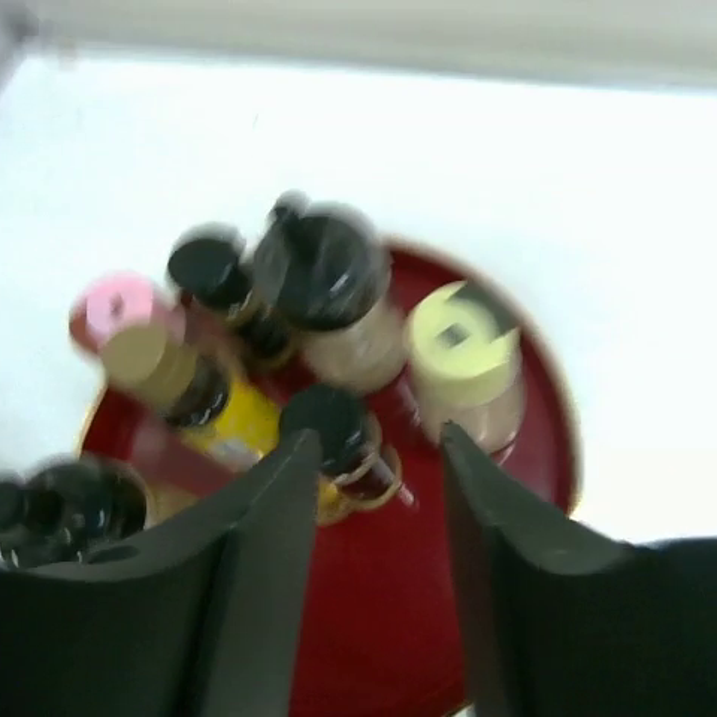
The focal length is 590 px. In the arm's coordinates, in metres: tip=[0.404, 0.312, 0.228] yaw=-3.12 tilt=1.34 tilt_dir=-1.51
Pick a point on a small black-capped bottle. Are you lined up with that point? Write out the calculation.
Small black-capped bottle: pixel (332, 423)
Spot straight below the gripper: (451, 559)
Offset right in the picture ≈ -0.039 m
Offset up in the picture ≈ 0.041 m
Picture right, in the arm's axes = (cos(yaw), sin(yaw)) = (cos(-3.12), sin(-3.12)) = (-1.000, -0.022)
Picture up, in the arm's axes = (-sin(yaw), cos(yaw)) = (0.022, -1.000)
Move = offset right * picture right + offset up * picture up = -0.039 * (-1.000, -0.022) + 0.041 * (0.022, -1.000) = (0.040, -0.040) m
Goal = tip + move = (0.404, 0.312) + (0.040, -0.040) = (0.444, 0.272) m
Length of the move = sqrt(0.040^2 + (-0.040)^2) = 0.057 m
Lined up (within 0.02 m)? 0.057 >= 0.02, so no
